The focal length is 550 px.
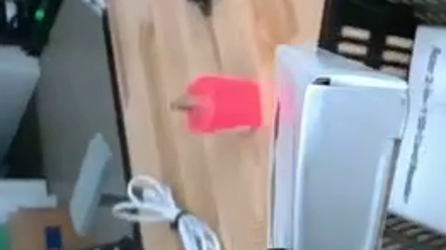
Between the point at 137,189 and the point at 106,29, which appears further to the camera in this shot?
the point at 106,29

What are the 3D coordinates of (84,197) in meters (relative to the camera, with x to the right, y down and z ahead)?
(-0.323, 0.175, 1.322)

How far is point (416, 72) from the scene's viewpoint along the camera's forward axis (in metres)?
0.241

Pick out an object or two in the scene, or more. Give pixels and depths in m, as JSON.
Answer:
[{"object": "white card", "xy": [319, 221], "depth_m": 0.081}]

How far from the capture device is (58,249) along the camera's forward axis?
3320 millimetres

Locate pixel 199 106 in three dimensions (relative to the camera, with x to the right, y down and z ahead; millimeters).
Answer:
(-14, -11, 364)

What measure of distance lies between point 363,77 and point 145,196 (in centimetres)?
40.7

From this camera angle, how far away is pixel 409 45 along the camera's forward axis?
0.811 ft

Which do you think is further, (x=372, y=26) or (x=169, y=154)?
(x=169, y=154)

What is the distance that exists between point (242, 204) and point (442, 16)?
0.205 m

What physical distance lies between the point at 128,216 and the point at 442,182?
0.317 meters

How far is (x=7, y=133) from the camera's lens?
4622 millimetres

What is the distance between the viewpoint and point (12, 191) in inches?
151.53

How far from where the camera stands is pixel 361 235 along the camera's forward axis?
8.1 centimetres

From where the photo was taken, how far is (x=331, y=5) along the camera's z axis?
9.42 inches

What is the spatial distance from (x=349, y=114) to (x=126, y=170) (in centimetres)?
51.0

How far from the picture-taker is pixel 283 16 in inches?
14.13

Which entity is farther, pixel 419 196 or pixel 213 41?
pixel 213 41
